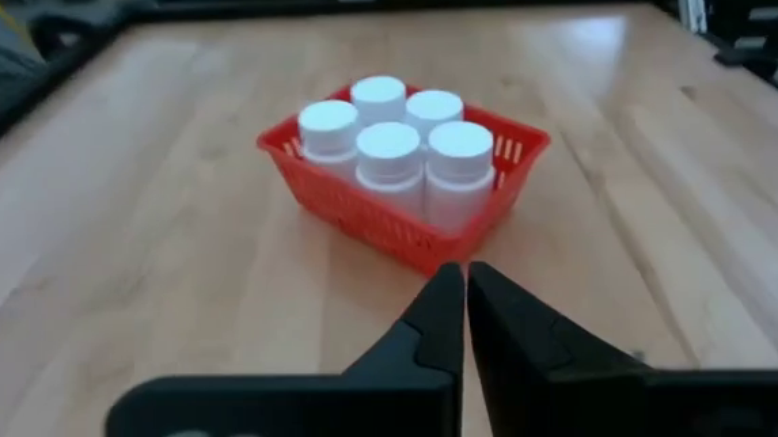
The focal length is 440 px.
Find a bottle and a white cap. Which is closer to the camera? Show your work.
Bottle: at (460, 171), depth ~ 23.8 cm
White cap: at (379, 94), depth ~ 27.8 cm
Compare the depths: 23.8 < 27.8
Closer: bottle
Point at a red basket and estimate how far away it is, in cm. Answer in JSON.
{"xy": [367, 219], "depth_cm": 24.9}
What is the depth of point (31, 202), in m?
0.32
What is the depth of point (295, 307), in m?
0.25
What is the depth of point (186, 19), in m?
0.58
